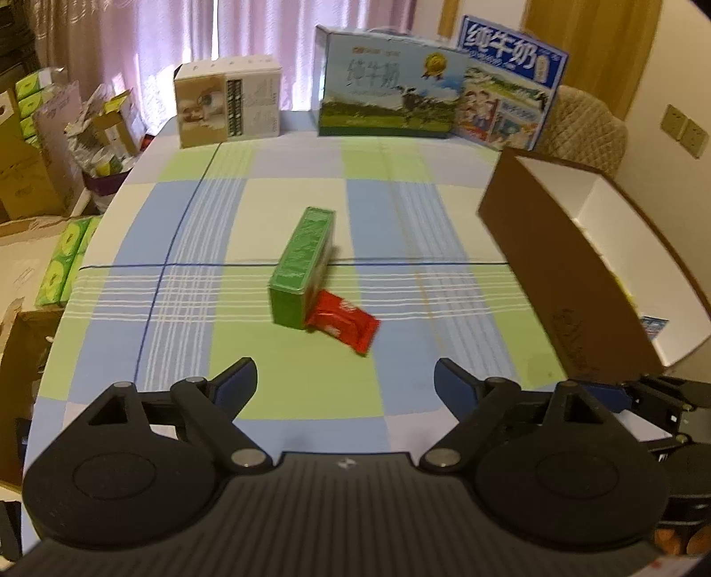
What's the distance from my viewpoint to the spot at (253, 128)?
50.7 cm
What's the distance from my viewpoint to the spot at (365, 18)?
105.9 cm
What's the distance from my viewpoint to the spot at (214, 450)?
6.2 cm
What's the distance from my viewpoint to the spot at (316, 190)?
44.0 cm
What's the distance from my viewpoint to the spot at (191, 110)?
44.0 cm
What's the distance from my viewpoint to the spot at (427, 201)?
45.7 cm
